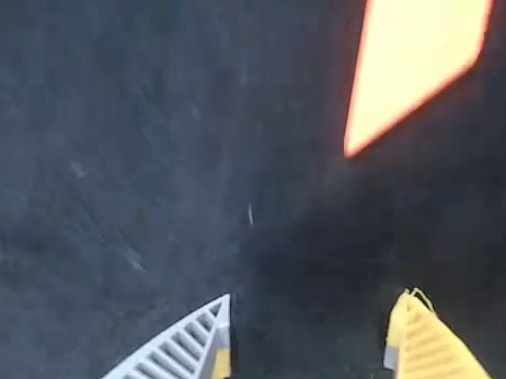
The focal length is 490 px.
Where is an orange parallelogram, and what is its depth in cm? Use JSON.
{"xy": [425, 25], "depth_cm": 11.9}
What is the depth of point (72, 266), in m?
0.140
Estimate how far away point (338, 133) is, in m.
0.126
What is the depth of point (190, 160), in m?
0.130
